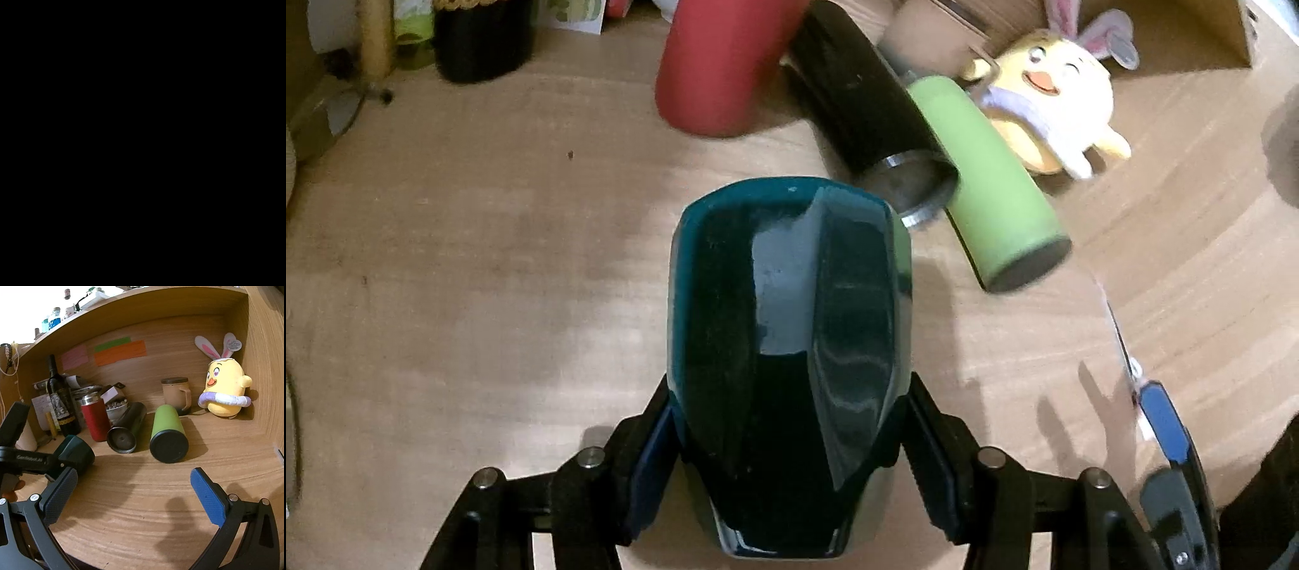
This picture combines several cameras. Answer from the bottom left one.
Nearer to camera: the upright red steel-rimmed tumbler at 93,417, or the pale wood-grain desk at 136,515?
The pale wood-grain desk

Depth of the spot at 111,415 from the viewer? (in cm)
~44.7cm

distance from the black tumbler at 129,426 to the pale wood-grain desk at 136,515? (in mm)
~177mm

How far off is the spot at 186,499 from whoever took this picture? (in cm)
~15.5cm

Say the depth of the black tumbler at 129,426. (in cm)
~27.8cm

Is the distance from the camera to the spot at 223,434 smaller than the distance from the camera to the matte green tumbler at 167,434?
No

